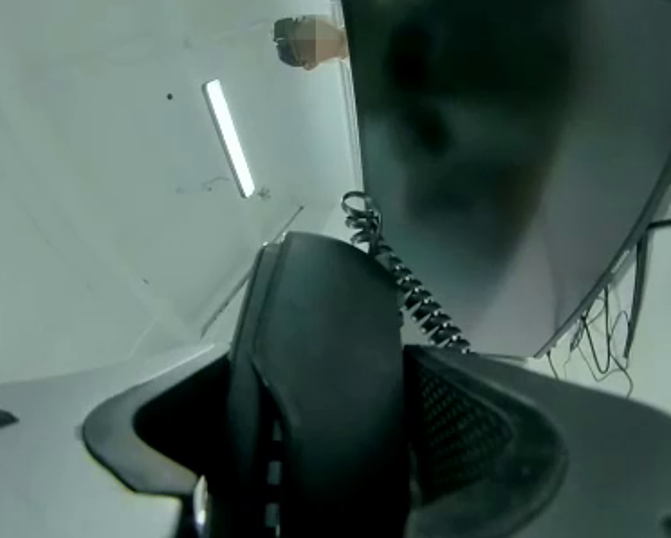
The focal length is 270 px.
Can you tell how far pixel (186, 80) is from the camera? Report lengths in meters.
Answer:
2.086 m
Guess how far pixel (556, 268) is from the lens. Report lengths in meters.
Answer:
0.331 m
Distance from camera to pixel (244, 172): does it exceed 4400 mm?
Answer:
no
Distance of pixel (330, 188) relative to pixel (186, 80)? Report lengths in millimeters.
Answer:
2557 mm
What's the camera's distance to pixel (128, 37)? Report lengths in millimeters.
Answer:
1398 mm
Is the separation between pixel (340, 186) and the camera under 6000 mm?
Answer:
yes
